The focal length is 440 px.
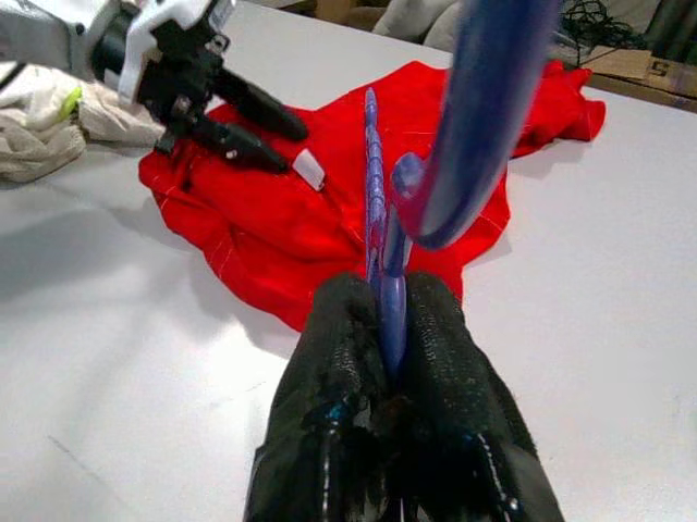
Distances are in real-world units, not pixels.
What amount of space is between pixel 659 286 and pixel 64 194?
0.44 meters

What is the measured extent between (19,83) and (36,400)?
12.21 inches

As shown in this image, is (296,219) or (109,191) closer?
(296,219)

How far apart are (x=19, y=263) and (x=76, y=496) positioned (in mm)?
169

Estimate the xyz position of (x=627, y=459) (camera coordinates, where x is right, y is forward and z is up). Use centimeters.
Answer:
(13.3, 21.0, -9.7)

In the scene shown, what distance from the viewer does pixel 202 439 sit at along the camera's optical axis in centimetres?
20.4

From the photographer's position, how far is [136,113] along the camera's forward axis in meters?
0.39

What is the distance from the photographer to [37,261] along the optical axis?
28.5cm

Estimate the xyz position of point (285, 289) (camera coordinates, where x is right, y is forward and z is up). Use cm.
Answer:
(-3.6, 25.4, -1.9)

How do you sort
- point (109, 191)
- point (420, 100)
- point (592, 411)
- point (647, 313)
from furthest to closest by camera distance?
point (420, 100), point (109, 191), point (647, 313), point (592, 411)

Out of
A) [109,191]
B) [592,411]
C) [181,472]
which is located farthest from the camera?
[109,191]

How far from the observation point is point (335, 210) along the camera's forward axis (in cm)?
29.5

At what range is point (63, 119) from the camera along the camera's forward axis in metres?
0.39

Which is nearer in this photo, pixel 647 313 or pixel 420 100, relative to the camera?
pixel 647 313

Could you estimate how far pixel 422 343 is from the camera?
68 mm

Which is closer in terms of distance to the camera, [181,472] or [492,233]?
[181,472]

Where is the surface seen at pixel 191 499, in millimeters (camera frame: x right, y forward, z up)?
(-66, 185, -102)

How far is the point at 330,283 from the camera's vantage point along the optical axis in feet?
0.26

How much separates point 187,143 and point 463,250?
0.20 m

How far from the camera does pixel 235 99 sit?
1.046ft

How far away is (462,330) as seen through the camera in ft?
0.23

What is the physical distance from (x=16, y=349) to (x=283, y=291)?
143 mm

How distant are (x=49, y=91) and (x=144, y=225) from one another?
181 millimetres
